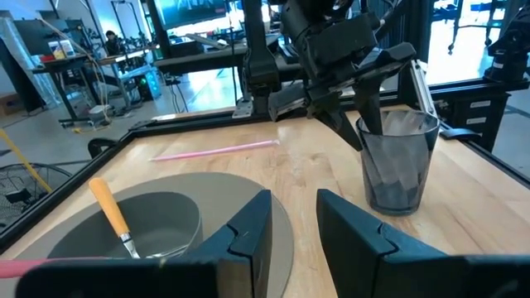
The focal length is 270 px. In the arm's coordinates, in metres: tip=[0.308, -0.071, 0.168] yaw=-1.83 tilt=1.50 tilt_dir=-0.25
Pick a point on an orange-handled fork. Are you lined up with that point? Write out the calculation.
Orange-handled fork: at (108, 206)
Spot straight below the gripper: below the picture
Offset right in the picture ≈ -0.221 m
Offset up in the picture ≈ 0.182 m
Picture right, in the arm's axes = (cos(yaw), sin(yaw)) = (cos(-1.83), sin(-1.83)) = (-0.256, -0.967)
Picture up, in the arm's axes = (-sin(yaw), cos(yaw)) = (0.967, -0.256)
Move = offset right · picture right + offset up · picture up = -0.221 · (-0.256, -0.967) + 0.182 · (0.967, -0.256) = (0.233, 0.167) m
Goal = tip + move = (0.308, -0.071) + (0.233, 0.167) = (0.541, 0.096) m
Length of the move = √(0.233² + 0.167²) = 0.287 m
Lined up (within 0.02 m)? 0.287 ≥ 0.02, so no
